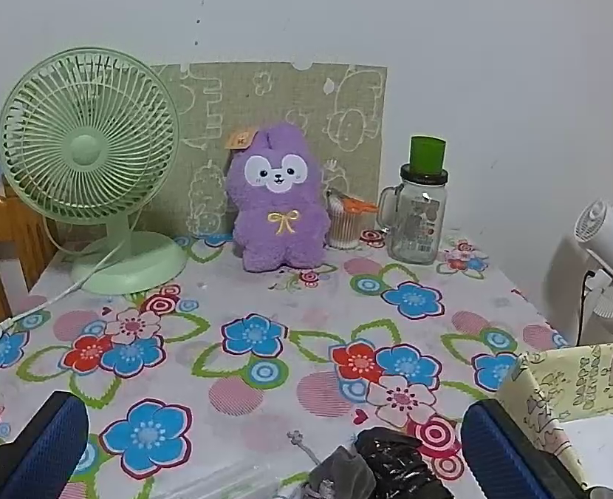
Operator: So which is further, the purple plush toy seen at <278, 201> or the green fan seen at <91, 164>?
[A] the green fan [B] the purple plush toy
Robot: B
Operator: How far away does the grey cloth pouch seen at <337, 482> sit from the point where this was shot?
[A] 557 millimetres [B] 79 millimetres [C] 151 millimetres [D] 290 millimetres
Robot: D
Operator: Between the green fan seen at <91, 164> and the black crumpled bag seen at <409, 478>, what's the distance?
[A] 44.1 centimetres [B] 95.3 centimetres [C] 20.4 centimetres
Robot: A
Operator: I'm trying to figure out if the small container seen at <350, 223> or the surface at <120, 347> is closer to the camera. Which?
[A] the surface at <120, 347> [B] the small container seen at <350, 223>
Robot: A
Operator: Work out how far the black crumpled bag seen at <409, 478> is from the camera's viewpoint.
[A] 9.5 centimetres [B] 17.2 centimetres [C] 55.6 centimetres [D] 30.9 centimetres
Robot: D
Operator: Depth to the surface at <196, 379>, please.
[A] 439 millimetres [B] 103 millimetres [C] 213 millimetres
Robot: A
